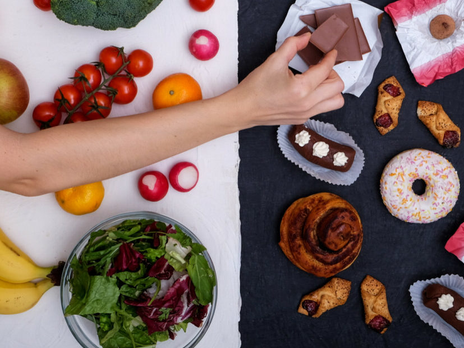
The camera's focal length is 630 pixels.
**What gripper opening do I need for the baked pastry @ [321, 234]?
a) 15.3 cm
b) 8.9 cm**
b

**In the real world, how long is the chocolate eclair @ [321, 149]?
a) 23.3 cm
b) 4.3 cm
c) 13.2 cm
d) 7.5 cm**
d

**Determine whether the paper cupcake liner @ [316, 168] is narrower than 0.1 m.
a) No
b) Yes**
b

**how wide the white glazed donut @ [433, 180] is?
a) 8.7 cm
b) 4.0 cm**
a

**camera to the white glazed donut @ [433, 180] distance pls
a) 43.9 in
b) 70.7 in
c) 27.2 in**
c

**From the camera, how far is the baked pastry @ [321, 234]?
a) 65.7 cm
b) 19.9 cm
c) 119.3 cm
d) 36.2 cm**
a

